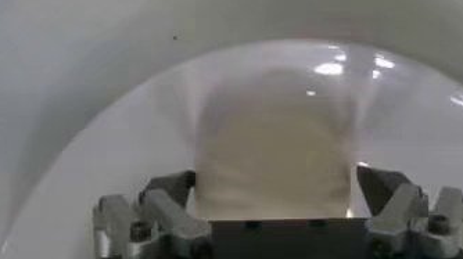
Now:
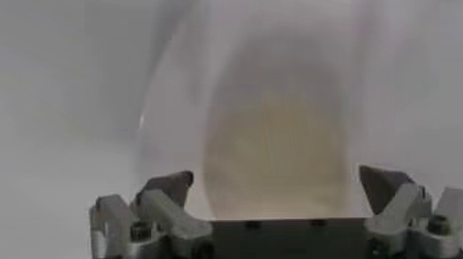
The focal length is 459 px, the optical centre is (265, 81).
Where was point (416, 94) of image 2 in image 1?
hidden
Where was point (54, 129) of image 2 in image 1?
out of view
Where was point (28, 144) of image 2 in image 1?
out of view
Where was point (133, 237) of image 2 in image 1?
on the gripper
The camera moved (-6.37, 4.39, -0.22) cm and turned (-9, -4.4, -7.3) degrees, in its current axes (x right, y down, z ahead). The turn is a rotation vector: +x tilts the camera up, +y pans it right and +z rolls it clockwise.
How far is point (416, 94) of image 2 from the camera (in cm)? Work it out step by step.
Match in image 1: hidden, so can't triangulate
Depth ≈ 26.0 cm
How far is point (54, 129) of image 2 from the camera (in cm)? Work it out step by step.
Match in image 1: out of view, so can't triangulate
Depth ≈ 27.4 cm
